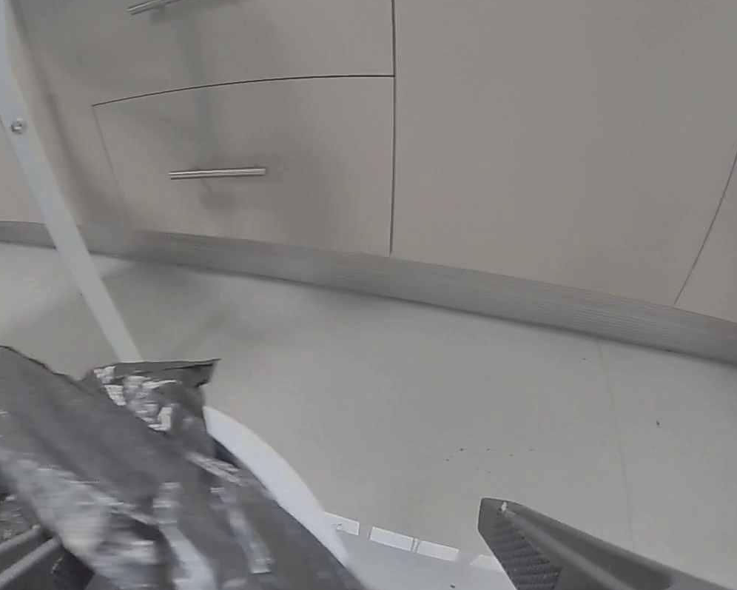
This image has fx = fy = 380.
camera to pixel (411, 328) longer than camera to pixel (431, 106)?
yes

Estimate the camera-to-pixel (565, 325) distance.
approx. 22.4 in

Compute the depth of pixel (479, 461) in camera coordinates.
approx. 15.7 in

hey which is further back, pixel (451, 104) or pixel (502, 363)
pixel (502, 363)

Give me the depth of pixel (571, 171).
approx. 15.3 in

